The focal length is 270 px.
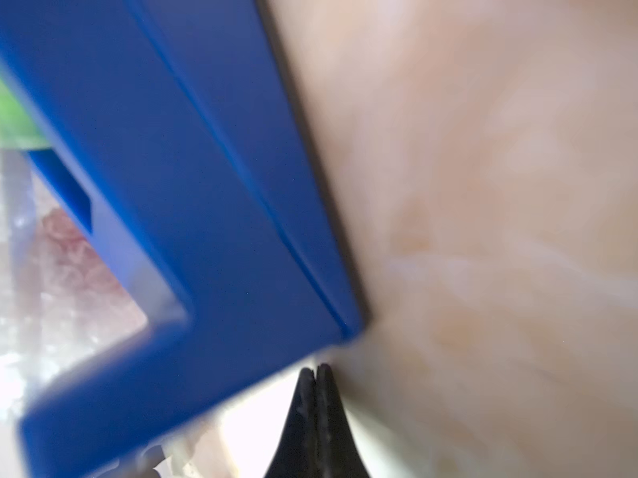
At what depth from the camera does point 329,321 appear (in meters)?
0.070

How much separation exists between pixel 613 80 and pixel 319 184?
0.063m

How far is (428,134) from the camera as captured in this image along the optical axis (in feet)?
0.186

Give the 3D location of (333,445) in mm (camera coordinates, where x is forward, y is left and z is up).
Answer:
(63, -3, -44)

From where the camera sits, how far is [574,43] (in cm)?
3.9

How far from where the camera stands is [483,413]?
6.3cm

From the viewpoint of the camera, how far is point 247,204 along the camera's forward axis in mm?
64

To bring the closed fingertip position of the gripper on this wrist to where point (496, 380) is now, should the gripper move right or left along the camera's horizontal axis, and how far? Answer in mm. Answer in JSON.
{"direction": "right", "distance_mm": 38}

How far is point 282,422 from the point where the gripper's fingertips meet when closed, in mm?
59

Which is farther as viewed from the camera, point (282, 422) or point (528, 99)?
point (282, 422)

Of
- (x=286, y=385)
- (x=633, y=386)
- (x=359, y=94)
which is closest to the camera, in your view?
(x=633, y=386)

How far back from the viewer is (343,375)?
0.317 feet

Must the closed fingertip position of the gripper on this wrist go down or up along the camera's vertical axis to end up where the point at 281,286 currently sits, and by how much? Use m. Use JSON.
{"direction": "up", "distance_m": 0.037}

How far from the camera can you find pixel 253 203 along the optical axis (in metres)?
0.064

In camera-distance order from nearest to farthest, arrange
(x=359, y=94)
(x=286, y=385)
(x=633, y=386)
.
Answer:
(x=633, y=386), (x=359, y=94), (x=286, y=385)

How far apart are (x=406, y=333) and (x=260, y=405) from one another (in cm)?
11.8

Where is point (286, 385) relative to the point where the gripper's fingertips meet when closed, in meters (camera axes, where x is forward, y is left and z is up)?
(0.030, 0.016, -0.016)

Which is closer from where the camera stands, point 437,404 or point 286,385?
point 437,404

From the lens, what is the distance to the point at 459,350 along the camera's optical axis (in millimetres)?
64

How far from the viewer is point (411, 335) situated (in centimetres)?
7.3

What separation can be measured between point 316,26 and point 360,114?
1.04 inches

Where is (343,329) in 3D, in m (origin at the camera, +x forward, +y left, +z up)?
(0.071, -0.007, -0.022)

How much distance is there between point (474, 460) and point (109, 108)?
0.110 metres

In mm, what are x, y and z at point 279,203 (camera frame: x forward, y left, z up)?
(67, 10, 8)

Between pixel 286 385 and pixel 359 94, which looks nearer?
pixel 359 94

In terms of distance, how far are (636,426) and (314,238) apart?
0.066 m

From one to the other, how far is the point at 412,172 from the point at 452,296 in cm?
2.8
